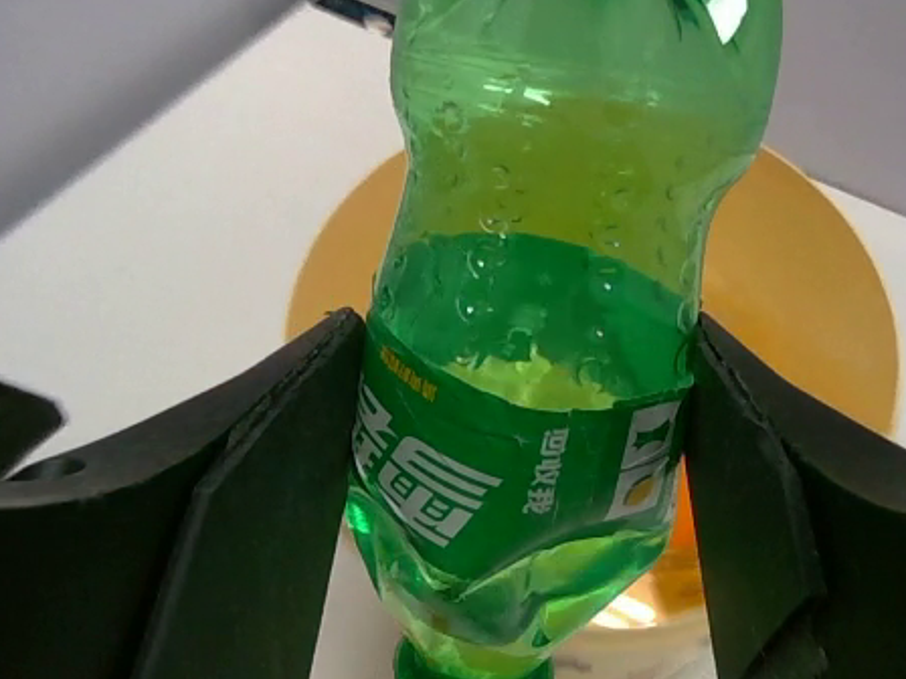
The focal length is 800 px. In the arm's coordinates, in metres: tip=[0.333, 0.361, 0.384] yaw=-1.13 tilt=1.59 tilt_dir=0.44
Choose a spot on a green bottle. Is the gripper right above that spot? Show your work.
Green bottle: pixel (585, 77)
Going straight down, the gripper lands at: (523, 330)
Offset right in the picture ~ 0.011 m
Offset up in the picture ~ 0.004 m
Picture right, in the arm's axes = (cos(yaw), sin(yaw)) = (cos(-1.13), sin(-1.13)) = (0.427, -0.904)
Picture up, in the arm's axes = (-sin(yaw), cos(yaw)) = (0.904, 0.427)
Move = offset right * picture right + offset up * picture up = 0.011 * (0.427, -0.904) + 0.004 * (0.904, 0.427) = (0.008, -0.008) m
New position = tip + move = (0.333, 0.361) + (0.008, -0.008) = (0.341, 0.353) m
Length of the move = sqrt(0.008**2 + (-0.008)**2) = 0.011 m
Lined up (within 0.02 m)? 0.011 < 0.02, so yes
